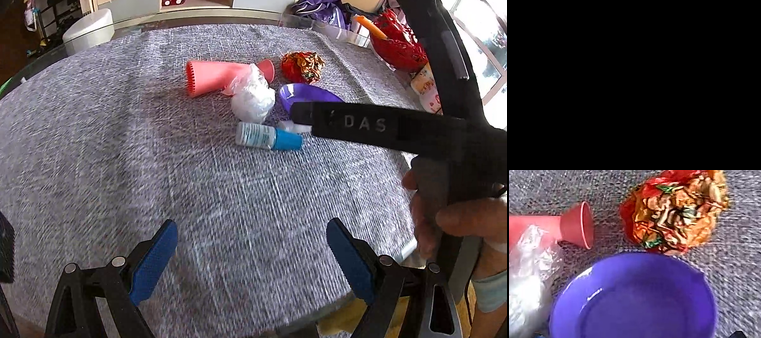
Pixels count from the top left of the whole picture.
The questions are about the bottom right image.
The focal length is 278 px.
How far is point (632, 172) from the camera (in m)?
0.20
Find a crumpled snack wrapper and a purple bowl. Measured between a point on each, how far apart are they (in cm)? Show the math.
Crumpled snack wrapper: at (675, 208), depth ≈ 13.3 cm
Purple bowl: at (633, 319), depth ≈ 12.8 cm
Offset in the image plane ≈ 5.7 cm
Depth offset = 13.3 - 12.8 = 0.5 cm
Straight-line distance = √(offset in the image plane² + depth offset²) = √(5.7² + 0.5²) = 5.7 cm
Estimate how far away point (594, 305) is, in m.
0.14
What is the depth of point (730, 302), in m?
0.14
